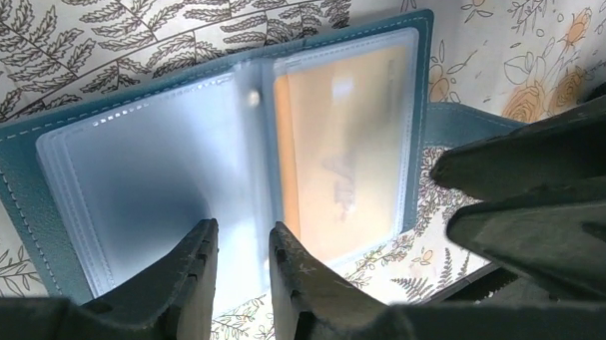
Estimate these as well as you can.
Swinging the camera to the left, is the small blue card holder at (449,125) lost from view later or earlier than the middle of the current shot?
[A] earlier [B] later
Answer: A
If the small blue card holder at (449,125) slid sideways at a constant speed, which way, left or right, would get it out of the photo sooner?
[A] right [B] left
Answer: A
